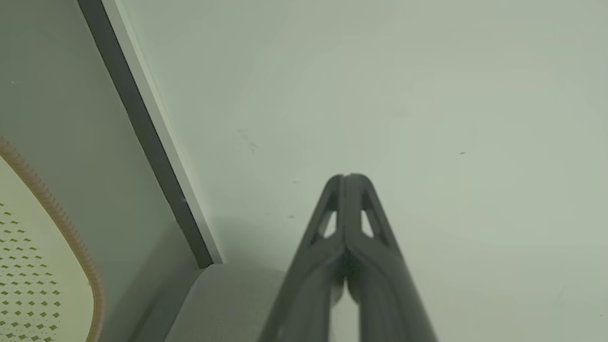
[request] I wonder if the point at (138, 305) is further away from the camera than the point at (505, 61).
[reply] yep
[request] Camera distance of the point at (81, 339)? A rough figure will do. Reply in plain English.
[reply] Along the camera's viewing axis, the point at (81, 339) is 46 cm out.
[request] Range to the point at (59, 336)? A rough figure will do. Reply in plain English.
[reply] The point at (59, 336) sits 45 cm from the camera.
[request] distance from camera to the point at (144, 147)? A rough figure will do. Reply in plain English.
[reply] The range from the camera to the point at (144, 147) is 73 cm.
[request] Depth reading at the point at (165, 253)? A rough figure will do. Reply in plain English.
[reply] The estimated depth of the point at (165, 253) from the camera is 82 cm.
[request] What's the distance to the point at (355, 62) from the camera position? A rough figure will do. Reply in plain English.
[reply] Measured from the camera, the point at (355, 62) is 59 cm away.
